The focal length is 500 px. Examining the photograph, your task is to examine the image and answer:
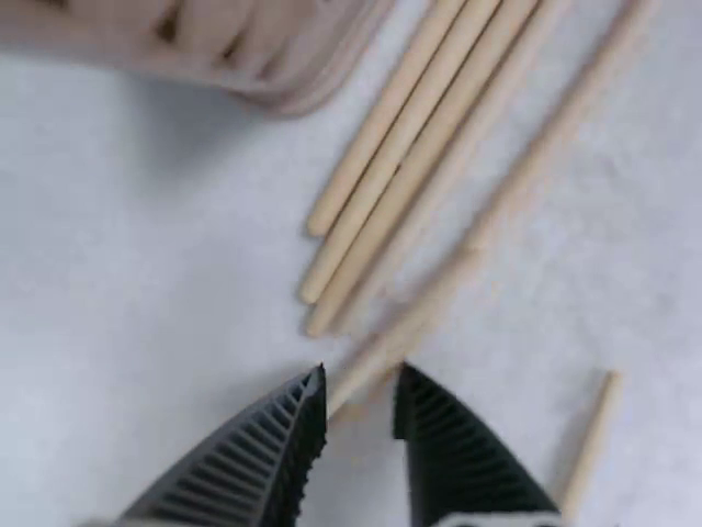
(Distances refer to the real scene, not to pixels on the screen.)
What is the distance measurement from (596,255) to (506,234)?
0.071 ft

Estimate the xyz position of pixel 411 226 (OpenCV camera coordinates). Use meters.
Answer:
(0.017, -0.007, 0.119)

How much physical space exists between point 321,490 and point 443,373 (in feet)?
0.181

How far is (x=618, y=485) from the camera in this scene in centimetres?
14.1

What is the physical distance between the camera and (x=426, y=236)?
123 millimetres

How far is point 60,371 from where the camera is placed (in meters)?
0.148

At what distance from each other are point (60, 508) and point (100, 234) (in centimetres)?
10.4

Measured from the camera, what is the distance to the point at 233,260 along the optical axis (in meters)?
0.131

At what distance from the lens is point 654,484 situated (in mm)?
140

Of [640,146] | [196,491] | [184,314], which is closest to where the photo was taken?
[196,491]

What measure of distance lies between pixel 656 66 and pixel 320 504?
0.476 ft

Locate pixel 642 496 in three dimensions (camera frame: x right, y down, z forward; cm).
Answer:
(8.6, 6.8, 14.2)

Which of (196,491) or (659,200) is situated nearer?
(196,491)

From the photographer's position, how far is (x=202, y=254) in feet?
0.429

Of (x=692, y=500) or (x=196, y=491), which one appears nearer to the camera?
(x=196, y=491)

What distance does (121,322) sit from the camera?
14.0 cm

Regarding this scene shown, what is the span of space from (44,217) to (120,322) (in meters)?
0.034

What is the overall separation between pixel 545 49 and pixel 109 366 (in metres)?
0.140

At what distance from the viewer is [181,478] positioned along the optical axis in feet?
0.281

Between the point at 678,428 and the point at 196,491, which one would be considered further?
the point at 678,428

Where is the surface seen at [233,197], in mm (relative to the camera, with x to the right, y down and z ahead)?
(-27, -15, 125)

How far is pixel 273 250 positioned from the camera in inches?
5.09

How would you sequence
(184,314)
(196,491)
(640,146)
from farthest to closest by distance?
(184,314) → (640,146) → (196,491)
